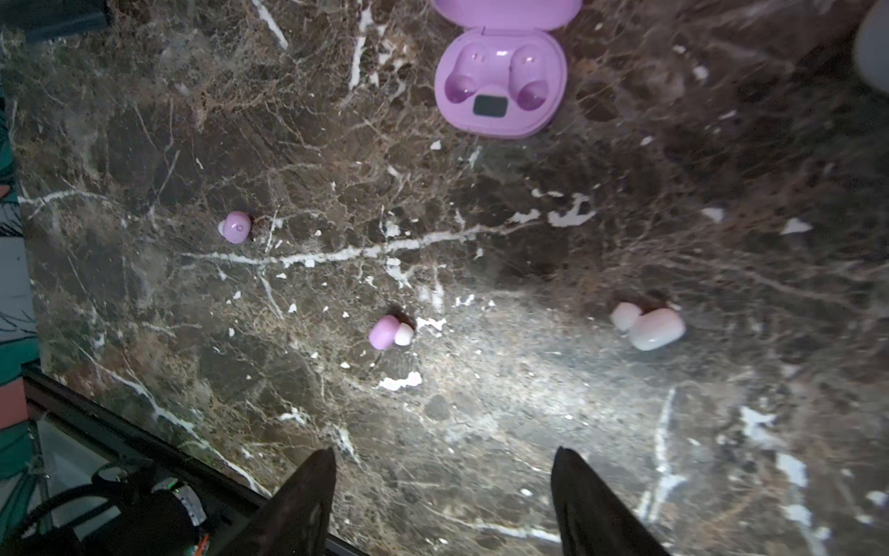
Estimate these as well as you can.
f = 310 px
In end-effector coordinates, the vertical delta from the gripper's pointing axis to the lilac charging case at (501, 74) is four inches up.
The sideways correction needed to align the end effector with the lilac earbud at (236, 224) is five inches to the left.
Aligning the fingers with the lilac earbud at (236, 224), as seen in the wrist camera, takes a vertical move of one inch up.
